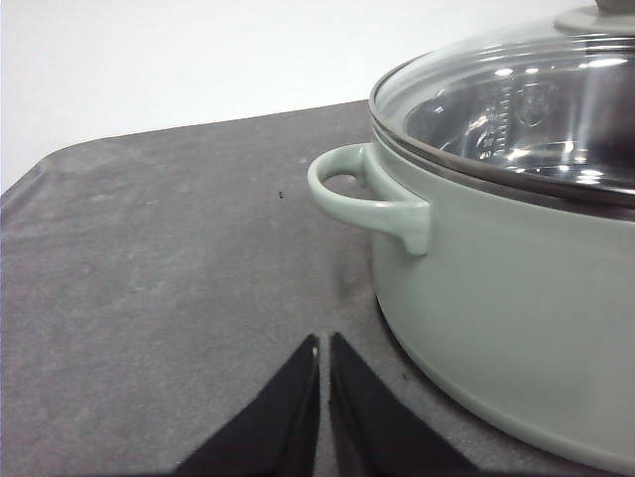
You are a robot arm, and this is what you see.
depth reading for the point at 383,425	8.1 cm.
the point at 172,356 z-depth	29.7 cm.
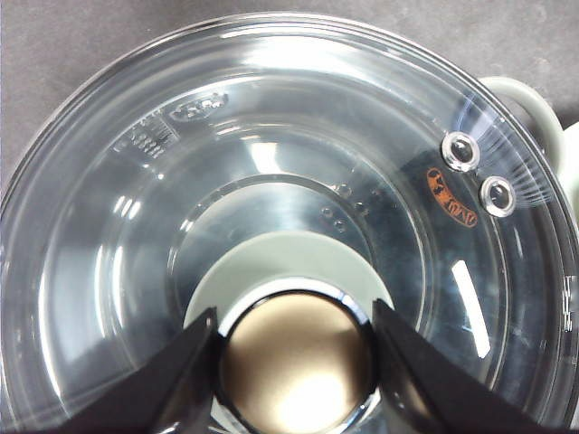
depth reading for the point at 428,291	25.6 cm.
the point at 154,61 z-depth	16.0 cm.
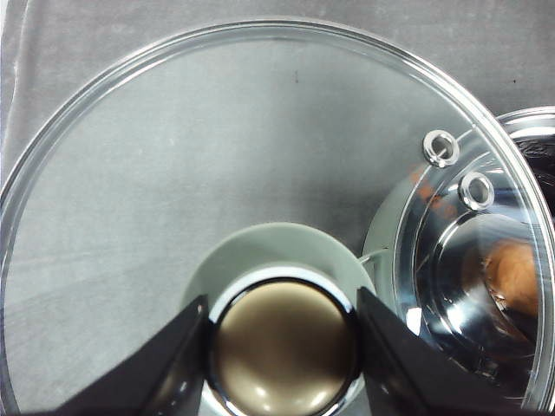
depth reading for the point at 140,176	43.1 cm.
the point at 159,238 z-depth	41.6 cm.
